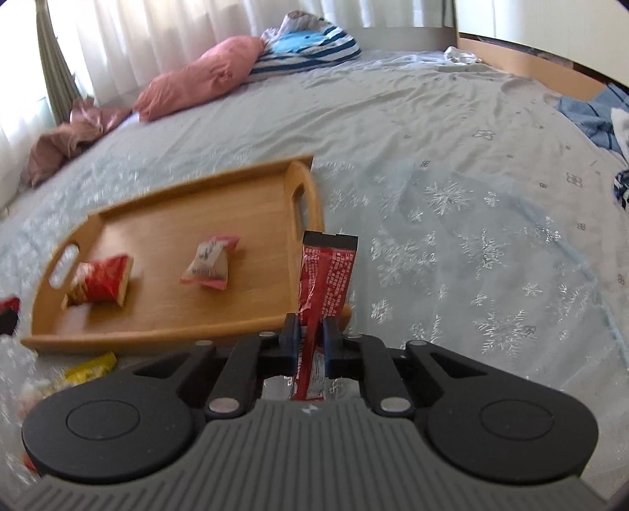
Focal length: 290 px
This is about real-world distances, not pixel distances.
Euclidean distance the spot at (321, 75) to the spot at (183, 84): 48.8 cm
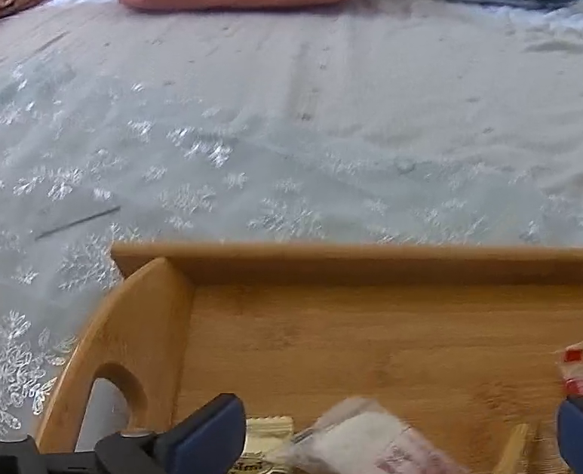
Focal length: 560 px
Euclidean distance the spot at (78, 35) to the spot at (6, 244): 57.0 cm
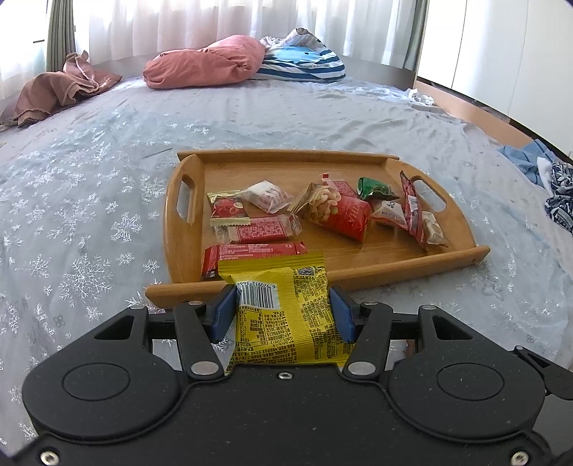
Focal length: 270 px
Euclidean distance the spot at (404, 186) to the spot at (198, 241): 27.0 cm
